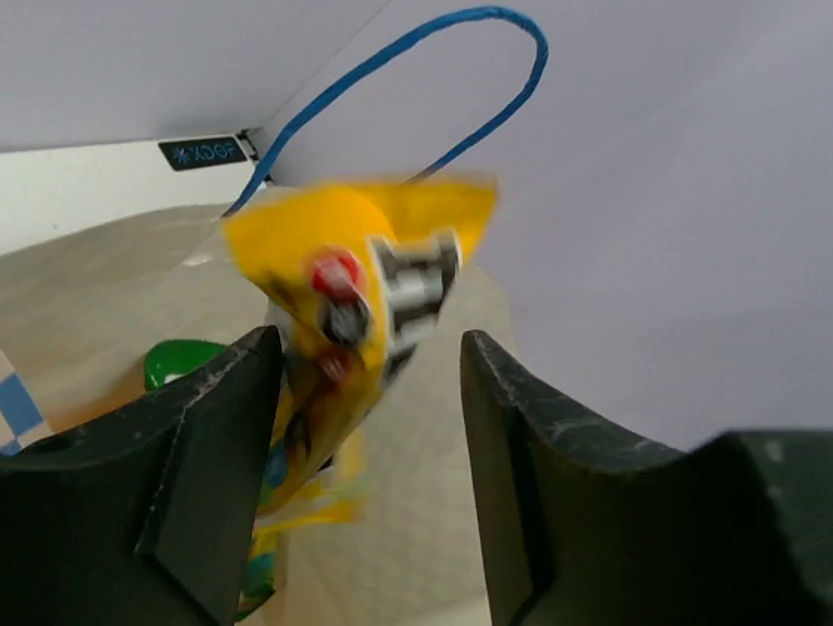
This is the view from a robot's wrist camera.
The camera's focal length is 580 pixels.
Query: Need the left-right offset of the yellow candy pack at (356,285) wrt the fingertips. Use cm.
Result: Probably 0.1 cm left.
